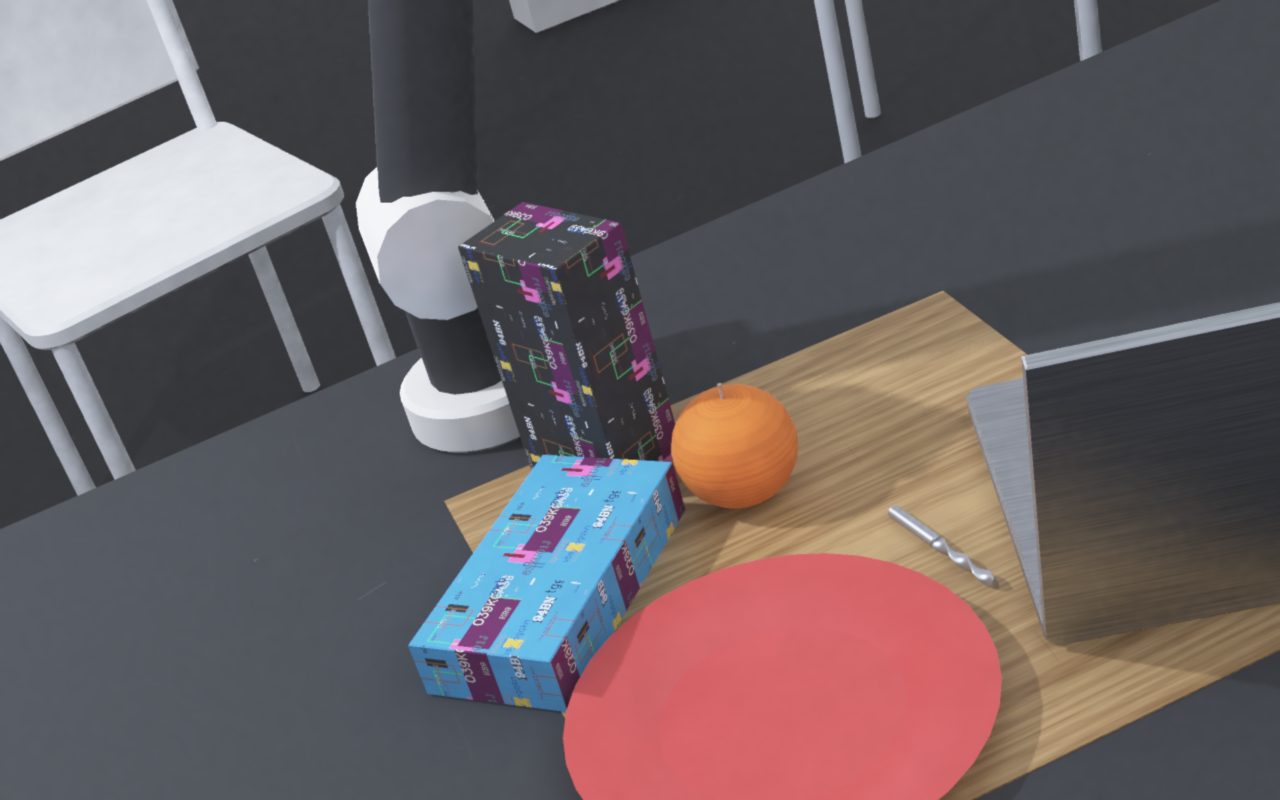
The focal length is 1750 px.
Q: Which object, pixel x=1134, y=435 or pixel x=823, y=576, has more distance to the camera?
A: Pixel x=823, y=576.
Q: Tell me the distance between the camera and the box located at x=549, y=581. [millimeters]
A: 978 mm.
Q: Distance from camera to pixel x=736, y=459: does it exceed 400 mm?
A: Yes.
